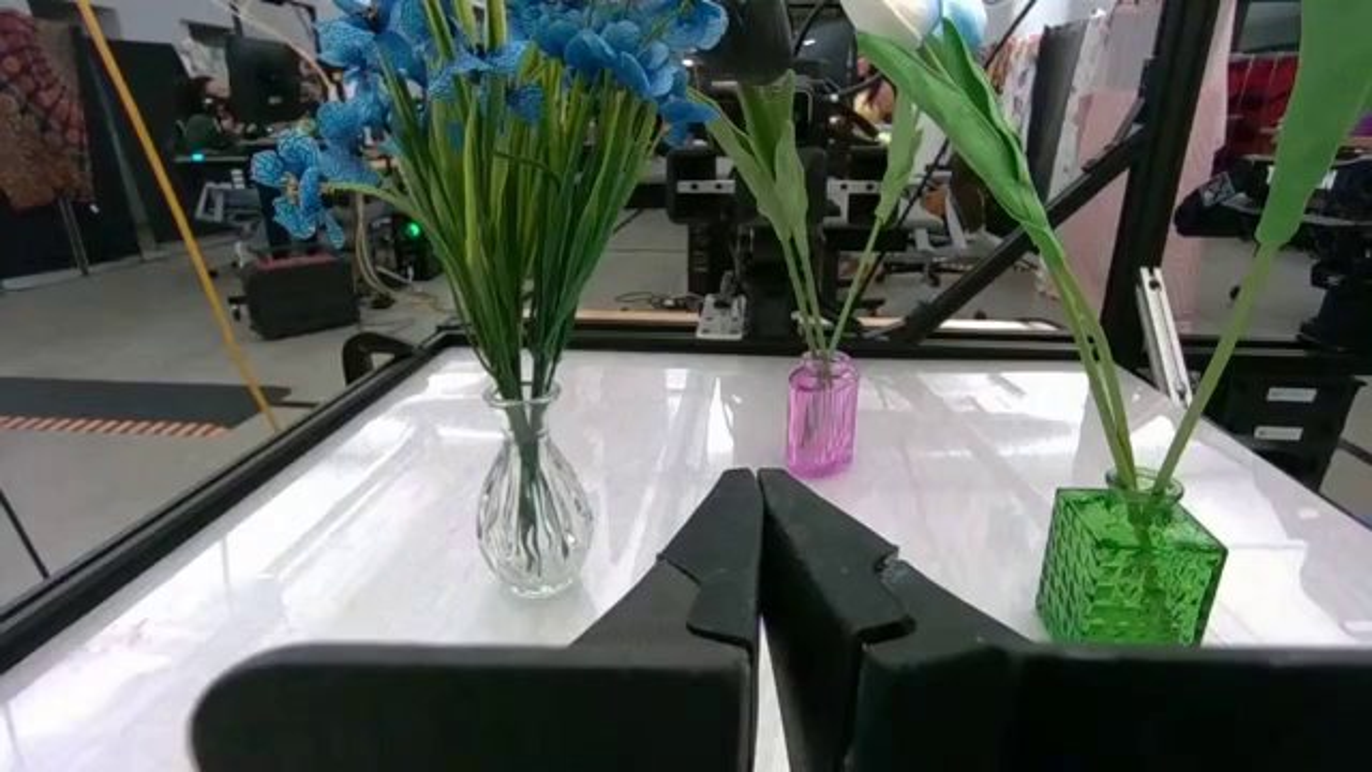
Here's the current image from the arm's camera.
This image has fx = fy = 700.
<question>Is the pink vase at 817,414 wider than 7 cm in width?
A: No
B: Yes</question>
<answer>A</answer>
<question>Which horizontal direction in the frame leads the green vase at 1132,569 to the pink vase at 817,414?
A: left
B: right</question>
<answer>A</answer>
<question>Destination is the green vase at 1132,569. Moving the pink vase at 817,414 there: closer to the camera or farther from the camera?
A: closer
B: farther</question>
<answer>A</answer>
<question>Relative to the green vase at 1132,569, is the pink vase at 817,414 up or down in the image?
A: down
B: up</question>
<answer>B</answer>
